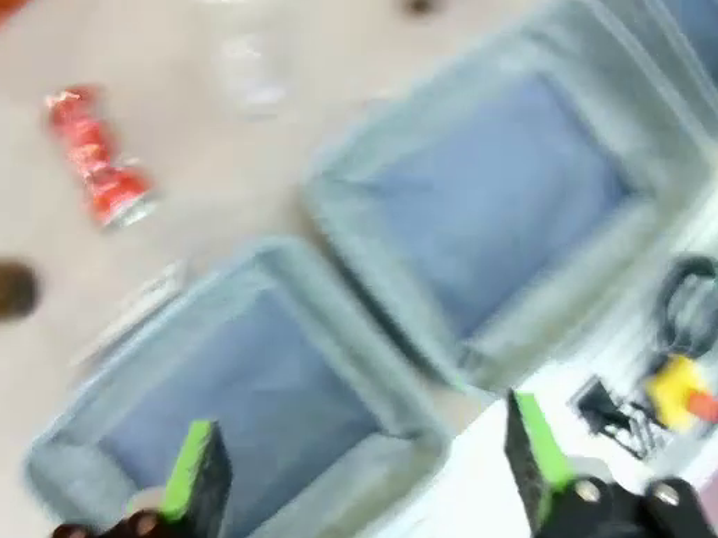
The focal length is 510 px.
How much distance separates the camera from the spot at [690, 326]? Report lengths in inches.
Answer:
~24.5 inches
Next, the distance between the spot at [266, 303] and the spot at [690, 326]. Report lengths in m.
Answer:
~0.600 metres
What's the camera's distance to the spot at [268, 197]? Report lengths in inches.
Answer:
~16.1 inches
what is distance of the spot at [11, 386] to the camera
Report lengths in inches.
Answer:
~14.6 inches
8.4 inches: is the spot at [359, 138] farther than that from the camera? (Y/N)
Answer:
Y
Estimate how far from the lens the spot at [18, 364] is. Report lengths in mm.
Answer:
~374 millimetres
